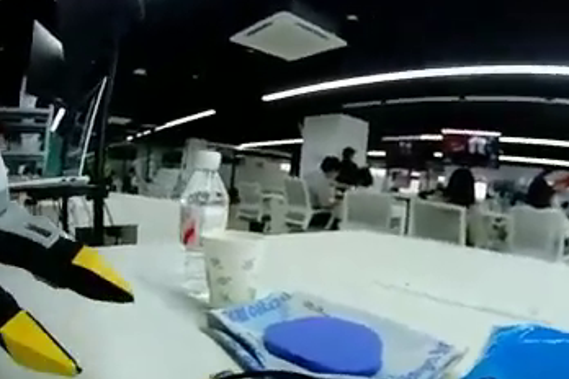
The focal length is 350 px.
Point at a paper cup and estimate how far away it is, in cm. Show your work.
Pixel: (231, 252)
Edges: (206, 268), (259, 268)
Size in pixels = 259 - 206 = 53 px
True size: about 5.7 cm
Distance = focal length * true size / size in pixels = 350 * 5.7 / 53 = 37.6 cm
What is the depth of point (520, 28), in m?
2.785
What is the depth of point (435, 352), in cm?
25.4
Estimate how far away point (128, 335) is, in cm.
27.2
